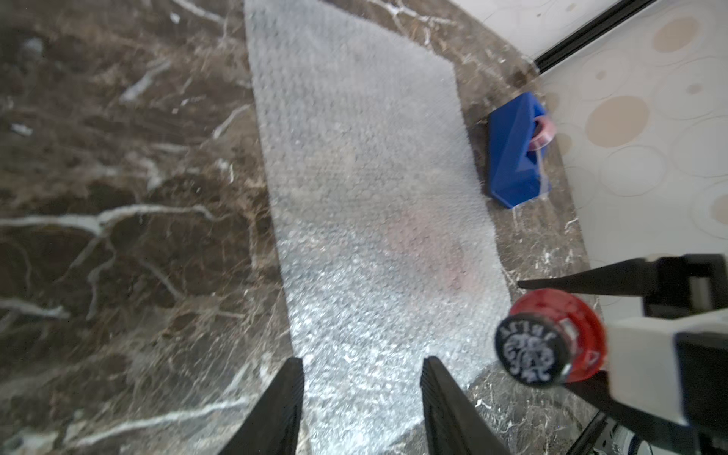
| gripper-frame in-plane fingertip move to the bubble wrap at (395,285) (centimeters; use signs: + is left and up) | -3, -8 |
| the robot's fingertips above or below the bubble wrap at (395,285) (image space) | below |
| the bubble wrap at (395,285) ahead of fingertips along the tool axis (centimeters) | 14 |
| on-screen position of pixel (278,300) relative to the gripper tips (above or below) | above |
